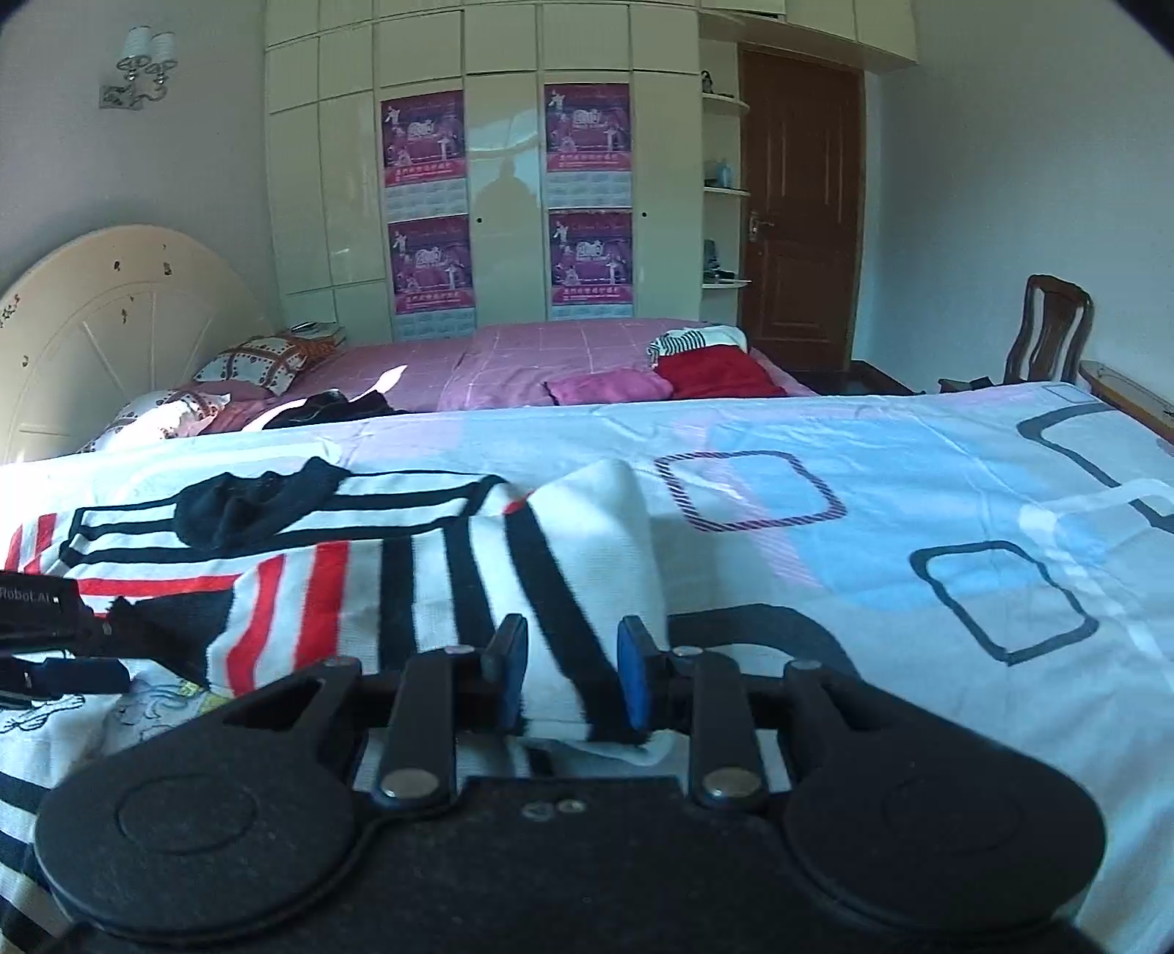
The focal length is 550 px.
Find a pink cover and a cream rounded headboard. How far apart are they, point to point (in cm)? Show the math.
Pink cover: pixel (617, 385), depth ~ 118.8 cm
Cream rounded headboard: pixel (124, 312), depth ~ 115.8 cm
Gap across the image ~ 148.8 cm
Depth gap = 118.8 - 115.8 = 3.0 cm
Distance = sqrt(gap across the image**2 + depth gap**2) = sqrt(148.8**2 + 3.0**2) = 148.8 cm
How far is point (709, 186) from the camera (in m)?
2.449
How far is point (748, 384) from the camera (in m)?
1.238
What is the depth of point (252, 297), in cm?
195.6
